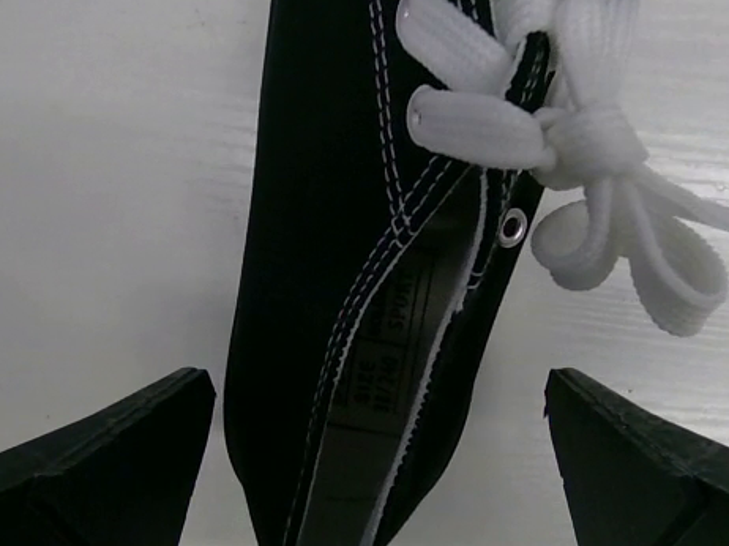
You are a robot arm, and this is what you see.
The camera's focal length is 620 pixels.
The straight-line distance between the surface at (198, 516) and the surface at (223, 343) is 6 centimeters.
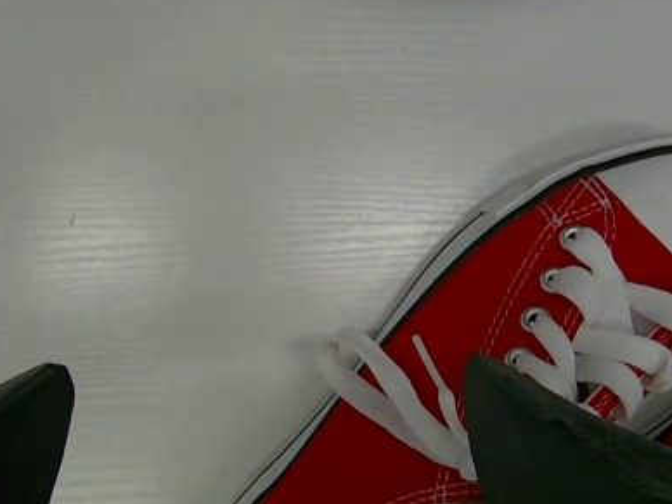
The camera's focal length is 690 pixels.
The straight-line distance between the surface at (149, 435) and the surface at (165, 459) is 1 centimeter.
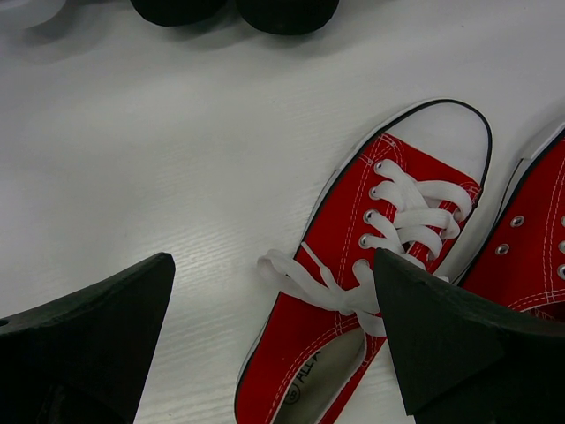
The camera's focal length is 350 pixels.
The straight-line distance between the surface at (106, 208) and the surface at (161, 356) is 11 centimeters.
